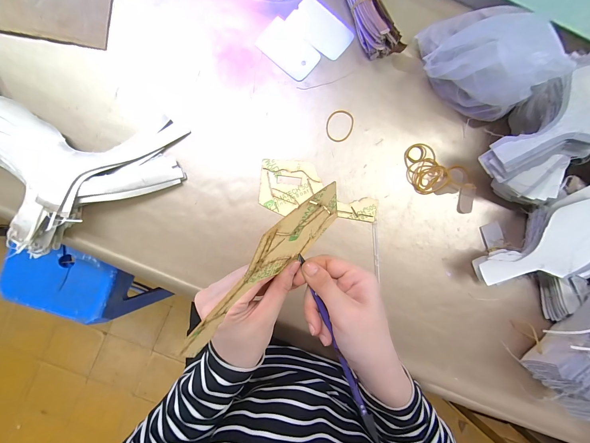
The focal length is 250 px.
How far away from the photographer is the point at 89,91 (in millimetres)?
346

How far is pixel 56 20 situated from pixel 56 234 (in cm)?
28.4

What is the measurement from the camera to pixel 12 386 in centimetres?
102.5

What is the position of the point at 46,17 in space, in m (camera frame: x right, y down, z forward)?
(-0.328, -0.270, 0.335)

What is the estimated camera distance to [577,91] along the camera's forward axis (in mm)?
279

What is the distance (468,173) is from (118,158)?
49.1 cm

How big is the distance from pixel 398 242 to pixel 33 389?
1472 mm

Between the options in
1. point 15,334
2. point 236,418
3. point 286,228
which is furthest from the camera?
point 15,334

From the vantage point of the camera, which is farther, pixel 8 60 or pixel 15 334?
pixel 15 334

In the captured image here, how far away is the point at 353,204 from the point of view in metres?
0.36

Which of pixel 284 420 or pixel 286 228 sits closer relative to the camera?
pixel 286 228

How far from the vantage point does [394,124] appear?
36.3cm

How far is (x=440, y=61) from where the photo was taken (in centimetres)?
33.3

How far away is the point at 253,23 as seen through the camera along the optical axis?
1.151 feet

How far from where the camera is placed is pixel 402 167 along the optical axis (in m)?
0.36

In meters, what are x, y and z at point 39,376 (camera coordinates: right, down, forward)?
(-0.997, 0.602, 0.988)

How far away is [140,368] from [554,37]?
1503mm

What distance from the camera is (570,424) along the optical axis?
1.215 ft

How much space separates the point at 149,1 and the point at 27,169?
10.70 inches

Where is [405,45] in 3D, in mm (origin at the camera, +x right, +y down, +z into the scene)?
(152, -241, 347)

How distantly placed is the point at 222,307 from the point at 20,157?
353 mm

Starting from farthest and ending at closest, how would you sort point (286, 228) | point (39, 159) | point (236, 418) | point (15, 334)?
point (15, 334), point (39, 159), point (236, 418), point (286, 228)
